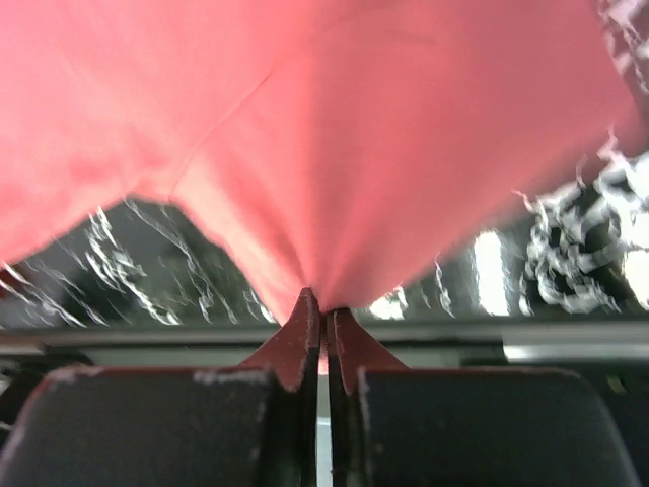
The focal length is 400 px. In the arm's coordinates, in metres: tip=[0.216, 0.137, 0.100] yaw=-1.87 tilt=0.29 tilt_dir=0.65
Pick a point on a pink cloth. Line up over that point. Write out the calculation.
Pink cloth: pixel (335, 137)
Where the gripper would land: (358, 196)
Gap right in the image ≈ -0.014 m
Gap up in the image ≈ 0.027 m
Image right, in the arm's axes = (cos(yaw), sin(yaw)) = (cos(-1.87), sin(-1.87)) = (-0.295, -0.956)
Image up, in the arm's axes = (-sin(yaw), cos(yaw)) = (0.956, -0.295)
Move = gap right × image right + gap up × image up = -0.014 × (-0.295, -0.956) + 0.027 × (0.956, -0.295) = (0.030, 0.005) m
New position = tip + move = (0.216, 0.137) + (0.030, 0.005) = (0.246, 0.142) m
Distance to move = √(0.030² + 0.005²) = 0.030 m
Lined up to begin with (within 0.02 m)? 0.030 ≥ 0.02, so no
